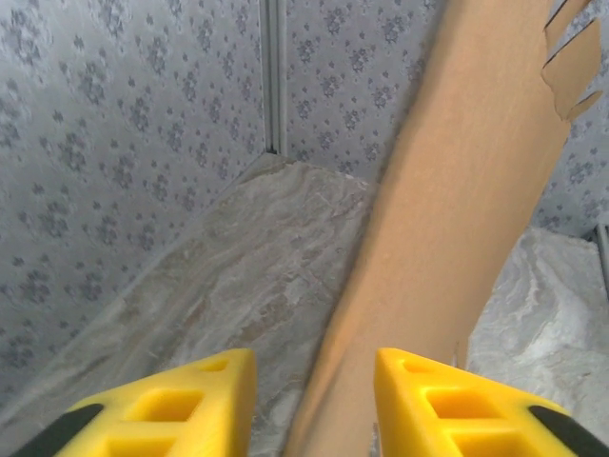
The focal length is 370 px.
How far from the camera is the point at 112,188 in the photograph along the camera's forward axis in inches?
20.74

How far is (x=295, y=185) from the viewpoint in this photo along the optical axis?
0.808 m

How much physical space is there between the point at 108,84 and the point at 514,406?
1.787ft

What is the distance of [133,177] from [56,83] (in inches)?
6.68

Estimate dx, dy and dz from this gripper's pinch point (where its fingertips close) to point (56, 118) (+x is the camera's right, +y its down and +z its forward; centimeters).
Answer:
(-29.1, -16.2, 33.0)

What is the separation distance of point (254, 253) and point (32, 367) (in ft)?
1.137

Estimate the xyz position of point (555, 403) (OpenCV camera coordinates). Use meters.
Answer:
(0.318, 0.225, 0.477)

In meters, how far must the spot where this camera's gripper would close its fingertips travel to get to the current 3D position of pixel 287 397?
0.419

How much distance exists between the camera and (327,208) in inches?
29.55

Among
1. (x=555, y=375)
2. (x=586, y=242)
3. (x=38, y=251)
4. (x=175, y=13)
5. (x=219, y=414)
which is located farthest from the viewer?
(x=586, y=242)

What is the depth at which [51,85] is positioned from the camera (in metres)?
0.407

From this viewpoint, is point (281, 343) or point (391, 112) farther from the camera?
point (391, 112)

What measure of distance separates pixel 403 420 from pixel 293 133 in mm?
898

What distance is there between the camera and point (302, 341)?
0.531 meters

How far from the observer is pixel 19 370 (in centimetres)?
47.3

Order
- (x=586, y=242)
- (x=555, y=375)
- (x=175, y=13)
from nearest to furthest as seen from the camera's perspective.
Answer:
(x=555, y=375)
(x=175, y=13)
(x=586, y=242)

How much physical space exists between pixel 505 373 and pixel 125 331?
0.535 metres

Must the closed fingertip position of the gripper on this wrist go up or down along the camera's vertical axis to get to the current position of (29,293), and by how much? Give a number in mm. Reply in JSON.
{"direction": "down", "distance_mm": 45}

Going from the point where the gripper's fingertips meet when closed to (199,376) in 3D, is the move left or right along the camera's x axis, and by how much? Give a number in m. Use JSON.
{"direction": "left", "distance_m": 0.023}

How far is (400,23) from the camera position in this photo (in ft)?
2.214

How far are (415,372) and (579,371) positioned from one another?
0.582m

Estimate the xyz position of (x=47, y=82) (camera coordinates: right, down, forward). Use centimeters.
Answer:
(-28.5, -16.0, 40.2)

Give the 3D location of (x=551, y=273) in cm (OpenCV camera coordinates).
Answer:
(42.1, 7.8, 64.3)

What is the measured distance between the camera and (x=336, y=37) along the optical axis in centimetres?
73.7

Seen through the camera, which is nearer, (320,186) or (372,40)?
(372,40)

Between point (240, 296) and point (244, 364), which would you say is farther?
point (240, 296)

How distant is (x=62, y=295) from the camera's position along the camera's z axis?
1.642 feet
